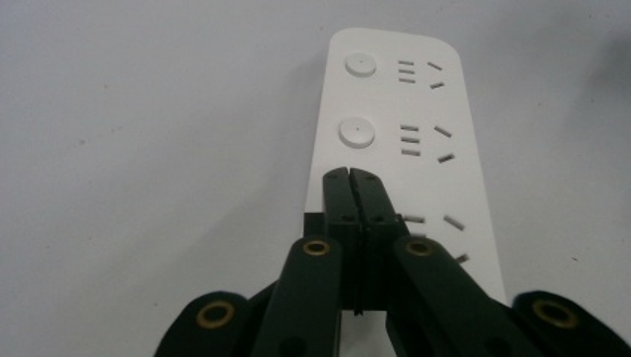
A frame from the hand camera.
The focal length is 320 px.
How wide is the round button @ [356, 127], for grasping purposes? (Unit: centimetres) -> 1.4 cm.
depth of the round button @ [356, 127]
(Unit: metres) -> 0.130 m.
